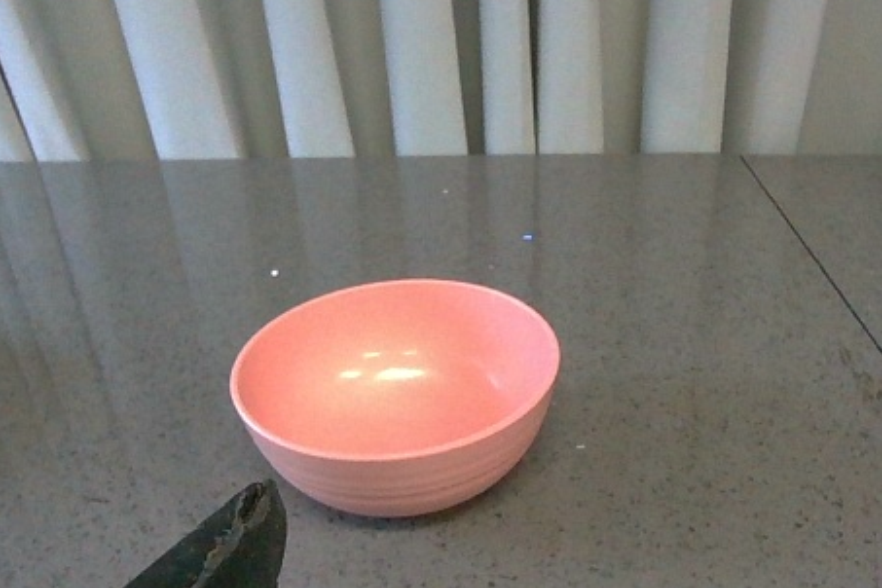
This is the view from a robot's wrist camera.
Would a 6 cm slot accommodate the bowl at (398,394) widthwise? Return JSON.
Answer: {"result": false}
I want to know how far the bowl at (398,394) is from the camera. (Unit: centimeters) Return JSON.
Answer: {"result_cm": 38.8}
